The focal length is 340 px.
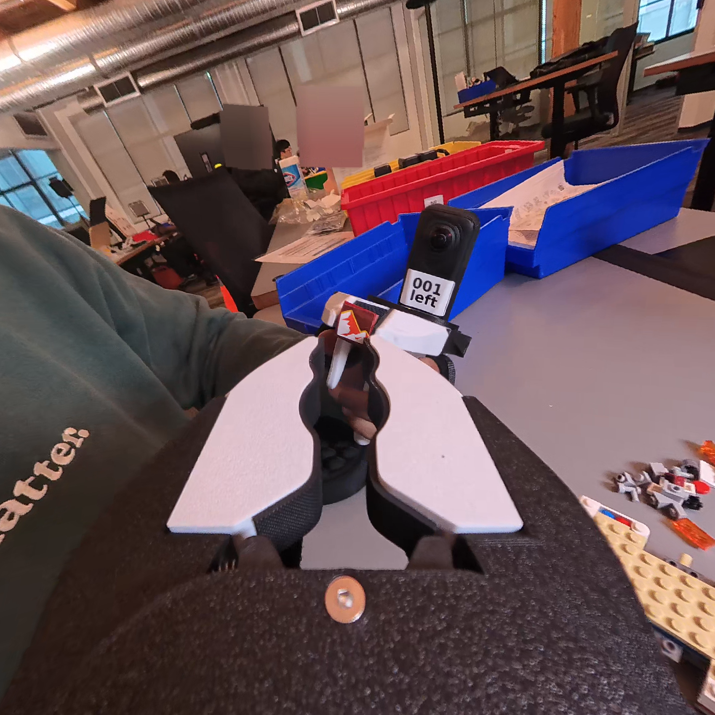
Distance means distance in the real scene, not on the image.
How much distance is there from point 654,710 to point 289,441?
7.0 centimetres

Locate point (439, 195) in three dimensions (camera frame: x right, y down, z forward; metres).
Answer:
(0.173, -0.345, 0.735)

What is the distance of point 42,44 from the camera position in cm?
360.7

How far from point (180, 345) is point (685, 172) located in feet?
2.376

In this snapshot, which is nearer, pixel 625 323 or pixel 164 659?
pixel 164 659

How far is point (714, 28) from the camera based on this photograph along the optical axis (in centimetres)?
334.7

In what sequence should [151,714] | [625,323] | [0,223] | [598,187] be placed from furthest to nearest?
[598,187], [625,323], [0,223], [151,714]

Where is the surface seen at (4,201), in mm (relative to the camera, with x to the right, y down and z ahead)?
(-5049, -2216, 4681)

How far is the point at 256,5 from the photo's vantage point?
4.094 metres

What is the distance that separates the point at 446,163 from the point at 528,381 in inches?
32.10

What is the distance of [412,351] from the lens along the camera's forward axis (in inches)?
6.45

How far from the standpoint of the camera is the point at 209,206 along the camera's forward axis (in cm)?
112.8

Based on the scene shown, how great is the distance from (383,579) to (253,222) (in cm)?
142.7

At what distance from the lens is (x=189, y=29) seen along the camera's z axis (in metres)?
4.041

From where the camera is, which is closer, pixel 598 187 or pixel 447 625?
pixel 447 625

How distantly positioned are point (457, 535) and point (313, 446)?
3.5 cm

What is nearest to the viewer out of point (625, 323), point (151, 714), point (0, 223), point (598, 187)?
point (151, 714)

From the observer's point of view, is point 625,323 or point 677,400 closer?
point 677,400

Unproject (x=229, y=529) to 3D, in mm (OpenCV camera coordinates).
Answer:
(-24, 32, 62)

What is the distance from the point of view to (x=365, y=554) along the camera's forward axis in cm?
24.0

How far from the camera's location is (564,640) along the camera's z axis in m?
0.046

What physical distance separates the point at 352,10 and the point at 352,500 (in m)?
6.952

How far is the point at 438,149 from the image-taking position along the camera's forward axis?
118.8 cm
